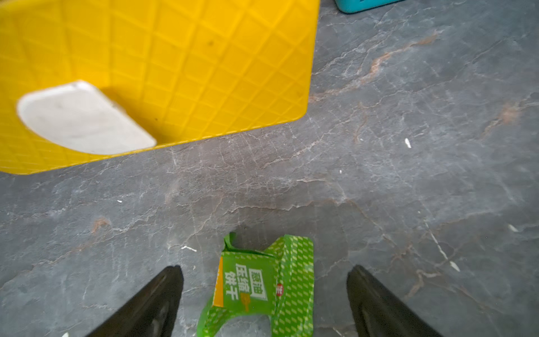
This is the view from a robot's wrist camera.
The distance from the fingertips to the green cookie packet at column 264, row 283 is 3.5 centimetres.
